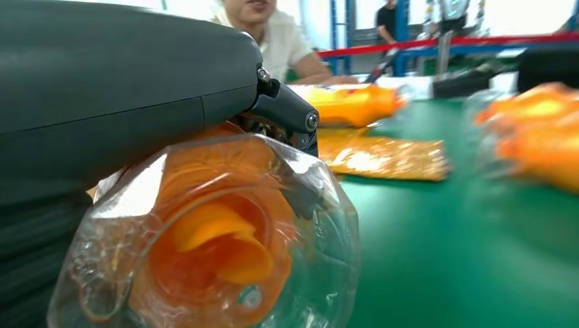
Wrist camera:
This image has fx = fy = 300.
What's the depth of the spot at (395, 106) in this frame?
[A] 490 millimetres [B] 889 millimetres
A
